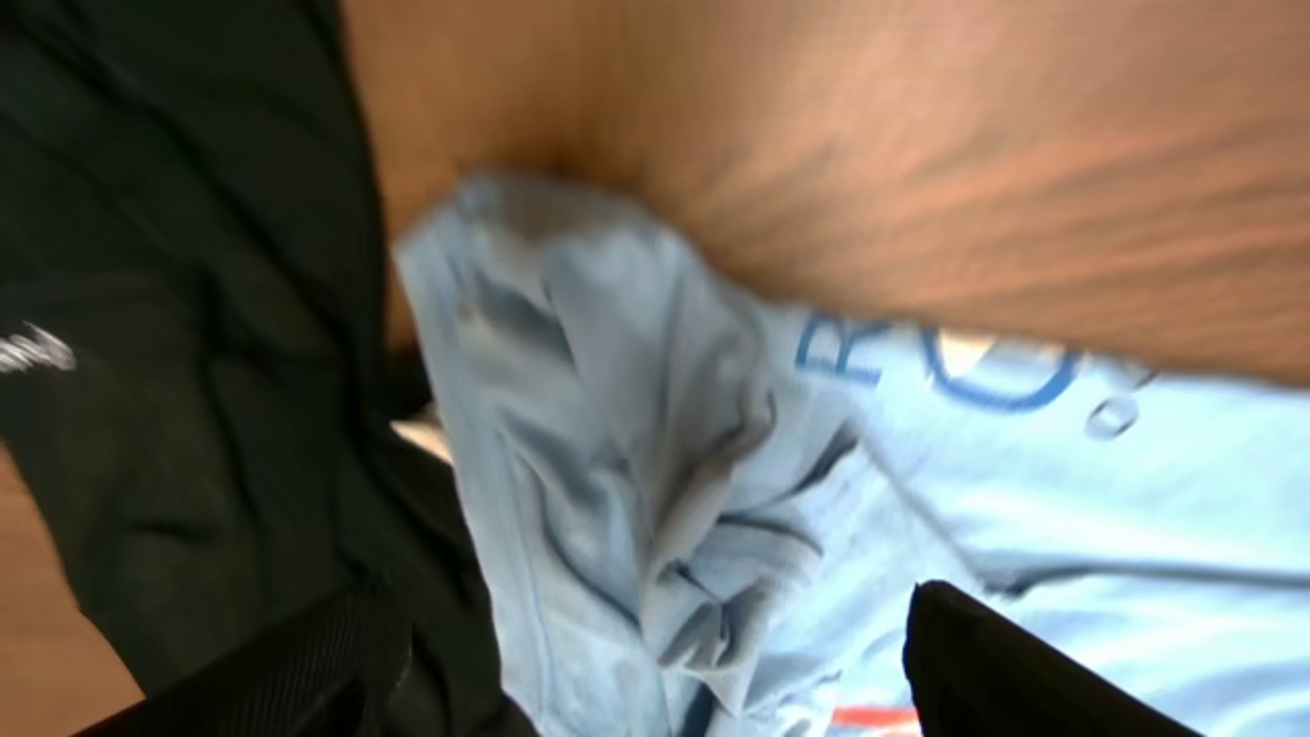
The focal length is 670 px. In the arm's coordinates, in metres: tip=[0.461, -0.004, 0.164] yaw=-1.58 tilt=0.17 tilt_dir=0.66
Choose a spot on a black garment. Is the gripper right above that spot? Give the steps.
Black garment: pixel (234, 492)
Spot straight below the gripper: (700, 327)
Error right in the image ≈ -0.189 m
Error up in the image ≈ -0.075 m
Image right, in the arm's axes = (cos(yaw), sin(yaw)) = (cos(-1.58), sin(-1.58)) = (-0.009, -1.000)
Image up, in the arm's axes = (-sin(yaw), cos(yaw)) = (1.000, -0.009)
Move = error right · image right + error up · image up = -0.189 · (-0.009, -1.000) + (-0.075) · (1.000, -0.009) = (-0.073, 0.190) m
New position = tip + move = (0.461, -0.004) + (-0.073, 0.190) = (0.388, 0.186) m
Distance to move = √((-0.073)² + 0.190²) = 0.204 m
Lined up (within 0.02 m)? 0.204 ≥ 0.02, so no
